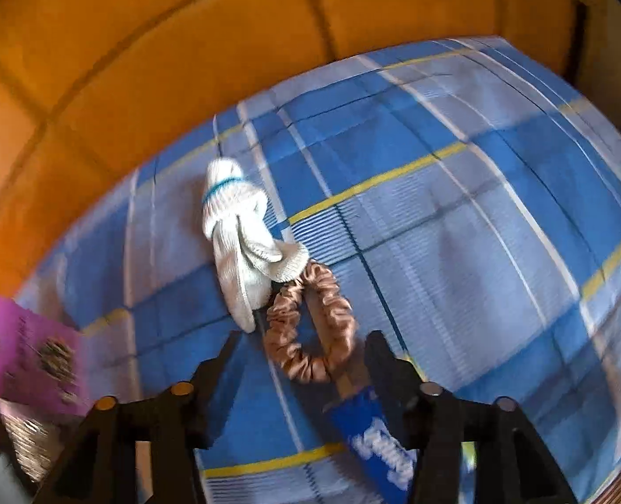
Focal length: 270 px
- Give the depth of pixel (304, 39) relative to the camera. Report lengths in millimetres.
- I'd say 276mm.
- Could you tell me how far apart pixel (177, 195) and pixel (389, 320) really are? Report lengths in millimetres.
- Estimated: 239mm.
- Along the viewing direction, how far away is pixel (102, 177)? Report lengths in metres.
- 0.326m from the camera.
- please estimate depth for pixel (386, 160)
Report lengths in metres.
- Pixel (386, 160) sits about 0.201m away.
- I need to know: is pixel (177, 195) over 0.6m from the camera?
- no
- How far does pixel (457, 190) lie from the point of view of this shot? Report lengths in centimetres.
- Roughly 17.4cm from the viewpoint.
